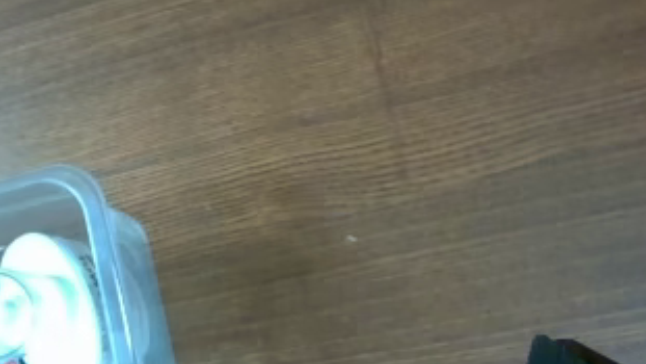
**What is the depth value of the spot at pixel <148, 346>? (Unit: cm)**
around 32 centimeters

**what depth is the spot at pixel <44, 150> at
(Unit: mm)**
around 352 millimeters

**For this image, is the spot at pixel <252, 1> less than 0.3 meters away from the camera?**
no

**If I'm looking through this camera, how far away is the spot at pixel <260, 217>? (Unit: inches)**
around 14 inches

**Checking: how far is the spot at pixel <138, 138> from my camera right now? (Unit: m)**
around 0.35 meters

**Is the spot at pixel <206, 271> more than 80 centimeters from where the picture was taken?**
no

